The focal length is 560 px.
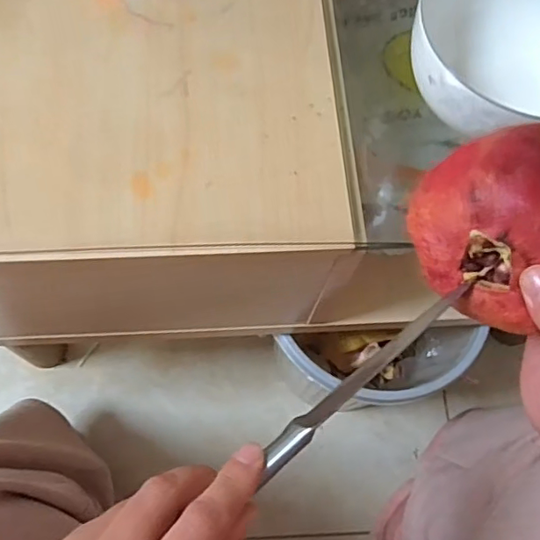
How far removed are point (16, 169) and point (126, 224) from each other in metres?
0.09

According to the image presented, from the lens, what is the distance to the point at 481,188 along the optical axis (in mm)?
235

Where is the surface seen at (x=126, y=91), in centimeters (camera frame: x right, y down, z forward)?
(-10.4, -12.8, 39.6)

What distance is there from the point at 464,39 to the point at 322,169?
0.13 meters

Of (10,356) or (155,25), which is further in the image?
(10,356)

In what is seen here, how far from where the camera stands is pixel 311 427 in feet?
0.80

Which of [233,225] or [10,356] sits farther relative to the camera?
[10,356]

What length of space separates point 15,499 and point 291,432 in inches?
10.08

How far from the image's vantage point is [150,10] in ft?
1.40

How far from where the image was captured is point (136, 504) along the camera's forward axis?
223 mm

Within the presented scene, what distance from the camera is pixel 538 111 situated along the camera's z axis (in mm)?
401

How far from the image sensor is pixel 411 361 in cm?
69.2

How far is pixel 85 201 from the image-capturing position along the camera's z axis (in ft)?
1.20

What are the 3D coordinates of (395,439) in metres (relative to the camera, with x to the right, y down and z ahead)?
(0.179, 0.244, 0.807)

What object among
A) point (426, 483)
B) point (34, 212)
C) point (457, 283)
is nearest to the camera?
point (457, 283)

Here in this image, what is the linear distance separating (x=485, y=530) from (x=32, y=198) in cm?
46.7

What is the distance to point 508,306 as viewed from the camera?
9.70 inches

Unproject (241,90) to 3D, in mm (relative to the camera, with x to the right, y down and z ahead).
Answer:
(-21, -131, 406)

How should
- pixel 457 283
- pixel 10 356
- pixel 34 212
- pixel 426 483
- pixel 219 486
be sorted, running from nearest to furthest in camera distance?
pixel 219 486
pixel 457 283
pixel 34 212
pixel 426 483
pixel 10 356

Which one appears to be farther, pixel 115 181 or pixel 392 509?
pixel 392 509

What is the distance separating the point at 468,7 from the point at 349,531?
2.104ft

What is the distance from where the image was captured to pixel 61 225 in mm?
356

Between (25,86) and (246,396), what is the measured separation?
0.54 metres
